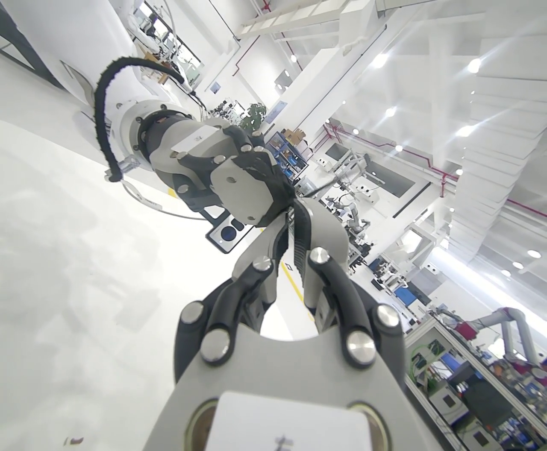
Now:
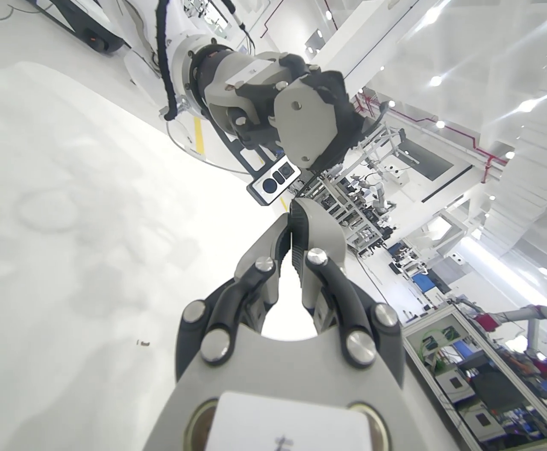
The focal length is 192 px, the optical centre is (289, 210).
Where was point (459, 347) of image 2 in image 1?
[447, 361]
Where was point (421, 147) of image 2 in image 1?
[385, 168]
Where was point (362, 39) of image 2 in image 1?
[324, 79]
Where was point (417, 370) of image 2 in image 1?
[410, 392]
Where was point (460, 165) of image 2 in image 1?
[420, 183]
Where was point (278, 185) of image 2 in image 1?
[238, 232]
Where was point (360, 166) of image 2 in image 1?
[333, 188]
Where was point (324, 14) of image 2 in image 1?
[289, 58]
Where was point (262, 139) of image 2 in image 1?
[206, 203]
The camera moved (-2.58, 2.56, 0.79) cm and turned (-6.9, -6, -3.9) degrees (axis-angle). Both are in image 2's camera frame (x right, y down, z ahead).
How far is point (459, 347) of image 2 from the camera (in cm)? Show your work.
Same point in image 1: (447, 361)
Lens distortion: small
Corrected for the turn = (447, 361) rotated by (6.9, 6, 3.9) degrees = (457, 349)
Parallax in x = 457 - 459 = -2 px, too small to triangulate
Depth by eye ≈ 232.9 cm
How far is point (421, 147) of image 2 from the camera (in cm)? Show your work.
Same point in image 1: (385, 168)
Lens distortion: small
Corrected for the turn = (385, 168) rotated by (6.9, 6, 3.9) degrees = (419, 148)
Parallax in x = 419 - 421 = -2 px, too small to triangulate
Depth by eye ≈ 657.1 cm
